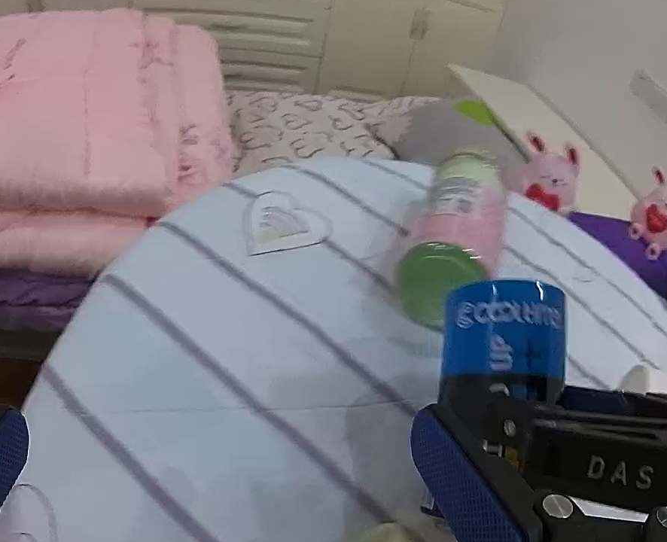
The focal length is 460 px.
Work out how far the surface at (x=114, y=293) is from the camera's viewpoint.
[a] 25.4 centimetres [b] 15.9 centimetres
a
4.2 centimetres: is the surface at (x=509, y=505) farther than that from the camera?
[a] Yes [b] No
a
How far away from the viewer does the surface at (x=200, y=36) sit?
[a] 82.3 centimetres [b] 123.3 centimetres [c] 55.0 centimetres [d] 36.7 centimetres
b
